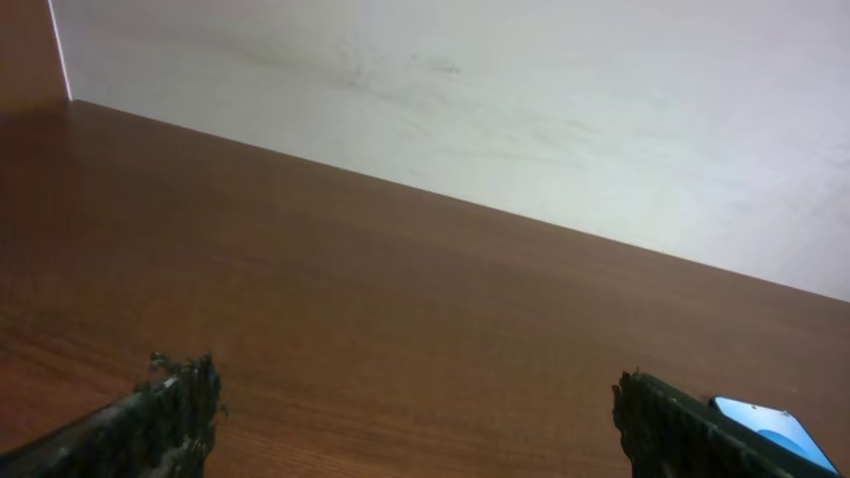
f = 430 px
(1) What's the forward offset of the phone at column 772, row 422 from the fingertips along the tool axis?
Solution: 186 millimetres or so.
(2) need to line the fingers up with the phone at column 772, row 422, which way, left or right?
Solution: Right, I think.
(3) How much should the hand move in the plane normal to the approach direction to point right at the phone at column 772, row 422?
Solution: You'd move 293 millimetres to the right and 225 millimetres down.
